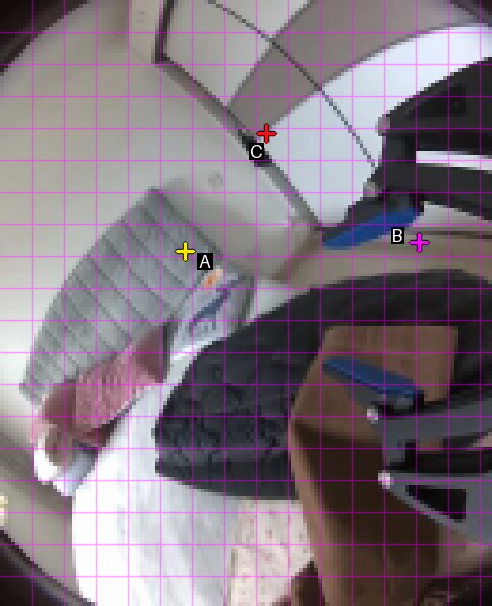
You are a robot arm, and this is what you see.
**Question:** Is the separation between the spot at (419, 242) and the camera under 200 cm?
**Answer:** Yes.

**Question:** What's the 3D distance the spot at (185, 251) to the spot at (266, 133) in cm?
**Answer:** 88.4 cm.

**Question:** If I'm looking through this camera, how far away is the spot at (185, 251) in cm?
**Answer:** 122.6 cm.

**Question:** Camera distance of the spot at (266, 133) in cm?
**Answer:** 116.9 cm.

